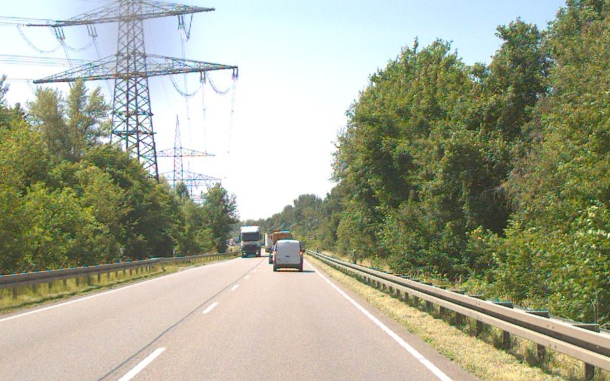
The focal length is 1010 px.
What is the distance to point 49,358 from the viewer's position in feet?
44.2

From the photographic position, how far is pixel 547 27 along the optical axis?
36.7 m

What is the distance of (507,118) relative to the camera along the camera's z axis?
35.9 m

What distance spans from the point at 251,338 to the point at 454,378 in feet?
18.3

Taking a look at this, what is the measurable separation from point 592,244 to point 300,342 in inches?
234

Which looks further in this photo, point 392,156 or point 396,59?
point 396,59

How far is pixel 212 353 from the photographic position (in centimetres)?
1413

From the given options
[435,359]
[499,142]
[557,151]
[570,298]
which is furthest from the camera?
[499,142]

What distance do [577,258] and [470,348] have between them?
15.4ft

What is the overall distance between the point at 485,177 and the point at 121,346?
24509mm

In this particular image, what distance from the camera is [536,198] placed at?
27.8 metres

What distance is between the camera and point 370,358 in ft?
45.2

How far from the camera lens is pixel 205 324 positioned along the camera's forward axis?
19231 mm

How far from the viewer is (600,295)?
17688 millimetres

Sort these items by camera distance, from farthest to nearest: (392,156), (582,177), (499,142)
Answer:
(392,156) → (499,142) → (582,177)

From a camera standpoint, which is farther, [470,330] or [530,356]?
[470,330]

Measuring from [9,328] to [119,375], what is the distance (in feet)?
23.1

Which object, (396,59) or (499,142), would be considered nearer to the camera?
(499,142)

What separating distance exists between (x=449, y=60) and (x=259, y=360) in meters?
53.8

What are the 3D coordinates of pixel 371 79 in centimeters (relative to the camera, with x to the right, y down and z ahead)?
(458, -729, 6971)

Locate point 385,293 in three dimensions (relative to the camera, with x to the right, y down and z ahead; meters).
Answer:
(2.35, 2.83, 29.10)

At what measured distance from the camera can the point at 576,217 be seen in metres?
21.2

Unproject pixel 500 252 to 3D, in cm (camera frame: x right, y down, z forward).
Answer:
(631, 192, 3252)
